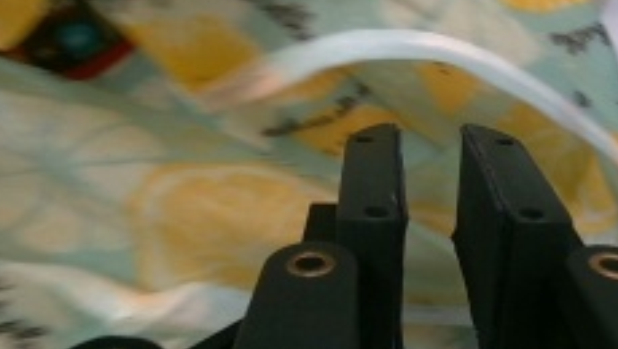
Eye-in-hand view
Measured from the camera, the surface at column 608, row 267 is 2.7 in away.
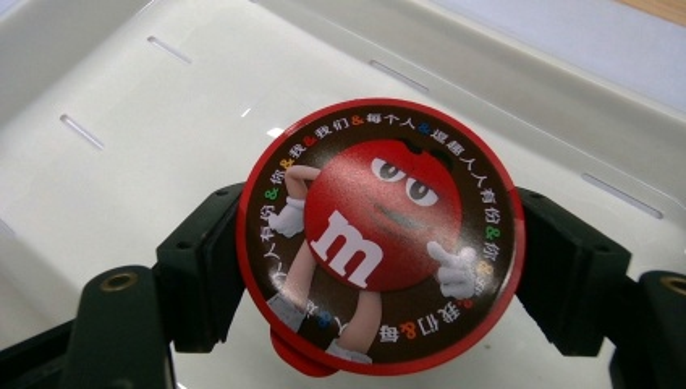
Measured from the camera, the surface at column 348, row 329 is 2.8 in away.
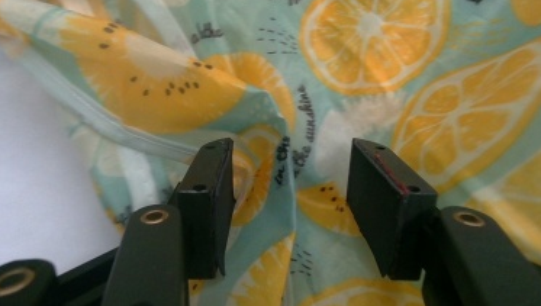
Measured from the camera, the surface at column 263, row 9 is 6.0 in away.
